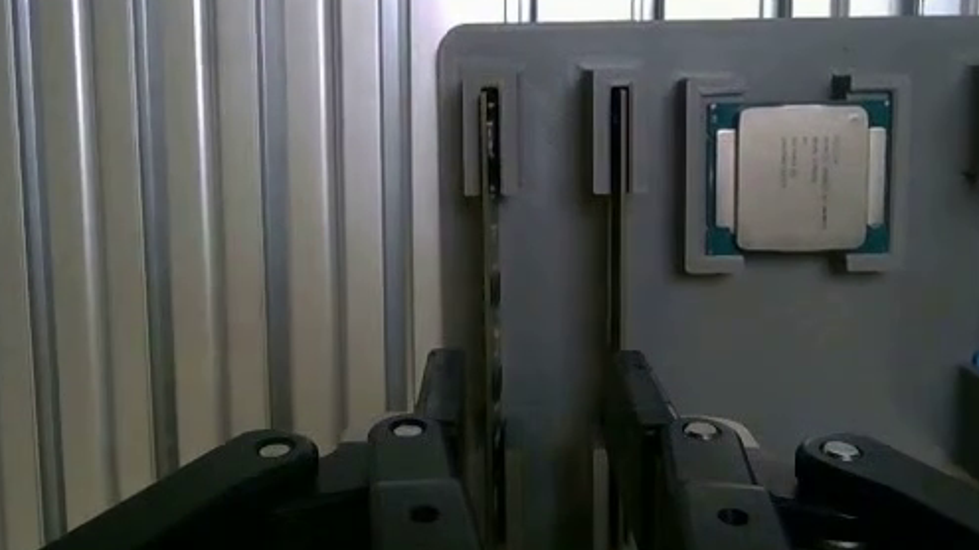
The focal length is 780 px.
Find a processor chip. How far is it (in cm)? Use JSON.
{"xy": [801, 179], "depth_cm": 22.3}
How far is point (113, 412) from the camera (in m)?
0.26
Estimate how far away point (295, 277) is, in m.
0.26
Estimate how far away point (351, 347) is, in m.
0.26
